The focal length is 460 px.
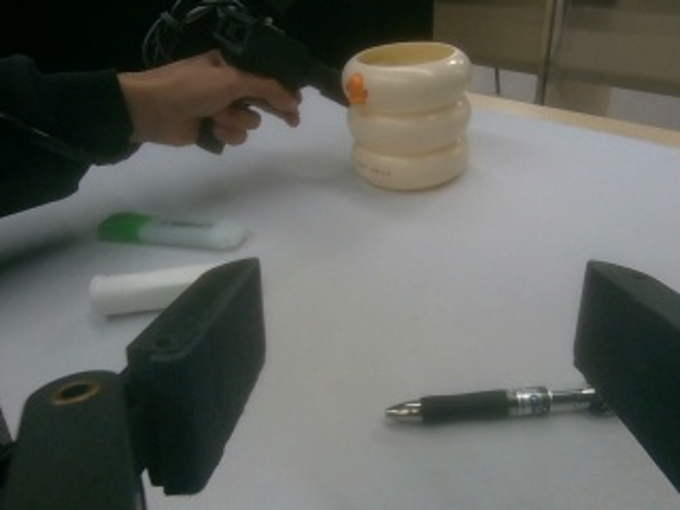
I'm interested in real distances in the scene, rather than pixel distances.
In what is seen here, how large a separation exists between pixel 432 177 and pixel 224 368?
0.321 metres

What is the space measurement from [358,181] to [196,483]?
14.00 inches

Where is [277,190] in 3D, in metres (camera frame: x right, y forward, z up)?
(-0.054, 0.417, 0.058)

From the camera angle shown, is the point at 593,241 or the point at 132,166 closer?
the point at 593,241

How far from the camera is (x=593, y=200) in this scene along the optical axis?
33.8 cm

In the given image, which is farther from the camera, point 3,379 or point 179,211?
point 179,211

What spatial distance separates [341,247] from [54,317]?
189 millimetres

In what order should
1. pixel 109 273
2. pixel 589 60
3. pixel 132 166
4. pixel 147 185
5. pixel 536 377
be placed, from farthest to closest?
pixel 589 60 → pixel 132 166 → pixel 147 185 → pixel 109 273 → pixel 536 377

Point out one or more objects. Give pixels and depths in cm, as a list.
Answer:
- black pen [498, 404]: 19.8 cm
- white cylinder [145, 290]: 28.7 cm
- green-capped marker [173, 230]: 35.7 cm
- white table [585, 213]: 32.6 cm
- cream holder [409, 115]: 34.9 cm

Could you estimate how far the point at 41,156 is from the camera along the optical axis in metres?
0.326

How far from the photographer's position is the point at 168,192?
17.18 inches

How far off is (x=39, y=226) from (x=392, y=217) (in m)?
0.300

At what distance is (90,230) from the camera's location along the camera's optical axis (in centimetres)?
39.6

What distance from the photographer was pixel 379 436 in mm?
206

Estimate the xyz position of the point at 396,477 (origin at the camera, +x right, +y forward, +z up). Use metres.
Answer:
(0.024, 0.190, -0.092)

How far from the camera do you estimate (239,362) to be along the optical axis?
0.086 m

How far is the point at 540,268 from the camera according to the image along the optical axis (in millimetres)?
283

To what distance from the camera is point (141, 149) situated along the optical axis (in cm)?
53.2
